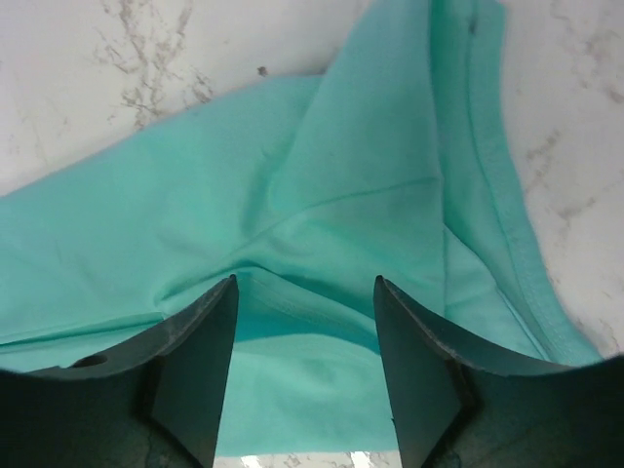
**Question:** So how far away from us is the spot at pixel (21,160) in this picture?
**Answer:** 27 cm.

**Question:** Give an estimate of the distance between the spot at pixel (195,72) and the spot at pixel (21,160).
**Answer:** 16 cm.

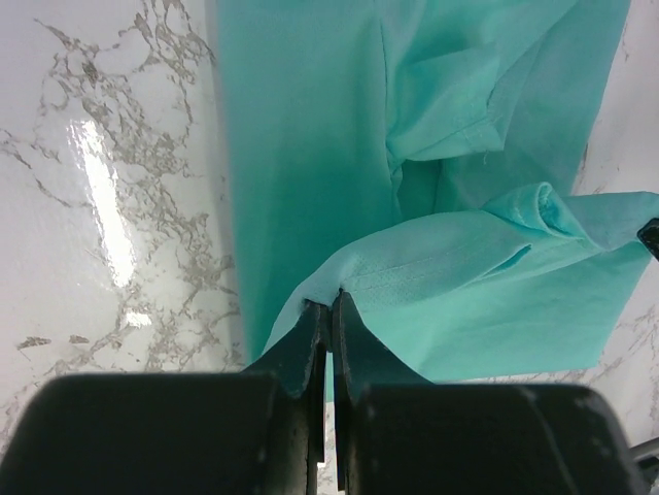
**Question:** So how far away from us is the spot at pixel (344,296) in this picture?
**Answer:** 14 cm.

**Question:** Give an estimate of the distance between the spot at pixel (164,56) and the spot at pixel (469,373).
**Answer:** 24 cm.

